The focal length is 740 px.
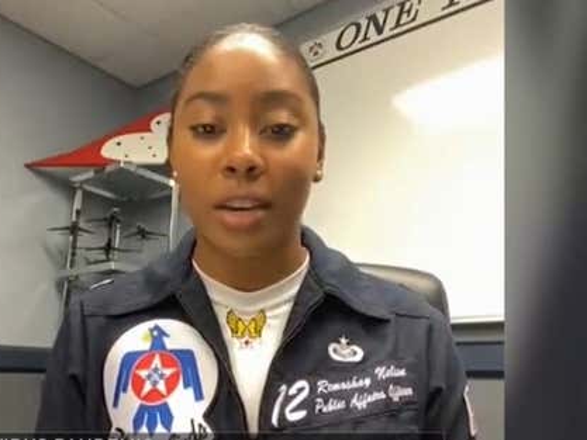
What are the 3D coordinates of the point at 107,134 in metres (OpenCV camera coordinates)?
(-0.72, -0.33, 2.82)

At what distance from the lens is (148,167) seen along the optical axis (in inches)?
98.4

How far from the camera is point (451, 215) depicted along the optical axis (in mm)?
1874

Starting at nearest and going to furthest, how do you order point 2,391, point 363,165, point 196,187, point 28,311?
point 196,187
point 2,391
point 363,165
point 28,311

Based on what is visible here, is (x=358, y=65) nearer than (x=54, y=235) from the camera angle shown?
Yes

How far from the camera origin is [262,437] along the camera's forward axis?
70cm

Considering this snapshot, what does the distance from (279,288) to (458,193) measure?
117 cm

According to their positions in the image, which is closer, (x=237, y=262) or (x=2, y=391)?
(x=237, y=262)

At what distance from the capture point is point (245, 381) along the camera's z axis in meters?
0.73

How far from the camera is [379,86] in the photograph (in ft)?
6.83

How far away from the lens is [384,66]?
208cm

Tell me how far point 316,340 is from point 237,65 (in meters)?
0.29

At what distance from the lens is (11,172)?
2502 mm

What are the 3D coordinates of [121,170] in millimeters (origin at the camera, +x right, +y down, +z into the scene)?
(-579, -167, 2462)

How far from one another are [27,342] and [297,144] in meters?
2.12

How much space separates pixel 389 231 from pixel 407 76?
416 millimetres

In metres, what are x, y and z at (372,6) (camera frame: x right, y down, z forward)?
(0.23, -0.62, 2.16)

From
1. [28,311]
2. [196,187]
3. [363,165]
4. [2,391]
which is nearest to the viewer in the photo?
[196,187]

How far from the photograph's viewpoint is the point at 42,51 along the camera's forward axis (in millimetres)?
2643

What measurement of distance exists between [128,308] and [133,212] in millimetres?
2174

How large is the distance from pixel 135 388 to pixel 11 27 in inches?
85.1

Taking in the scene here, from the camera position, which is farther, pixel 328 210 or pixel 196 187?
pixel 328 210

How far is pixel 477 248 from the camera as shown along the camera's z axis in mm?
1804
